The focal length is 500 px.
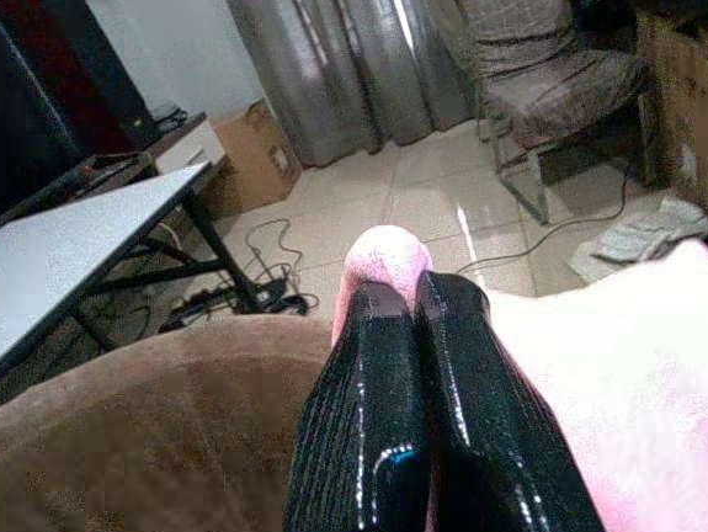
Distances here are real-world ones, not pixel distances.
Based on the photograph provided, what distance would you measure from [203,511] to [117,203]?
765mm

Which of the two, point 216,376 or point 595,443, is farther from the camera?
point 216,376

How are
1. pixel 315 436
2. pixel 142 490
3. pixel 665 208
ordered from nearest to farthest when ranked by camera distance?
pixel 315 436 → pixel 142 490 → pixel 665 208

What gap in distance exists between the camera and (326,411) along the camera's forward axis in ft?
0.219

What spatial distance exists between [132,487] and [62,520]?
6.0 cm

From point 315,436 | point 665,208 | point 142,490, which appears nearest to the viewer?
point 315,436

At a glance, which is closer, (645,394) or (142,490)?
(645,394)

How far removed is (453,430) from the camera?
0.059 metres

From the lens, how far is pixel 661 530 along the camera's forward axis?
0.322ft

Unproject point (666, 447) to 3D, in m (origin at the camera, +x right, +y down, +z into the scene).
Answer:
(0.065, 0.038, 0.104)

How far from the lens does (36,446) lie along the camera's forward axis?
0.480 meters

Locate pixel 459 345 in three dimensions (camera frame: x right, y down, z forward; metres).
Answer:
(0.015, 0.011, 0.069)

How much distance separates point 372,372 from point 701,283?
0.115 m

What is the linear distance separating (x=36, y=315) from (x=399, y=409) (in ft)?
2.623

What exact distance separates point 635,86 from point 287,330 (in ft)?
4.327

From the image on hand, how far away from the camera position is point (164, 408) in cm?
50.1

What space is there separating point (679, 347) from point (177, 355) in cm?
49.8

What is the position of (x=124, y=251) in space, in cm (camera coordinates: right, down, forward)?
(-38.1, -2.4, 84.1)

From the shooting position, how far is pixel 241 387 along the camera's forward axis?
502 mm

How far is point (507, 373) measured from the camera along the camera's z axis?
6.7cm

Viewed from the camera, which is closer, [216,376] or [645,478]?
[645,478]

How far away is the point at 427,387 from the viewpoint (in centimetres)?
6.9

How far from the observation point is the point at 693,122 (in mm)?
1120
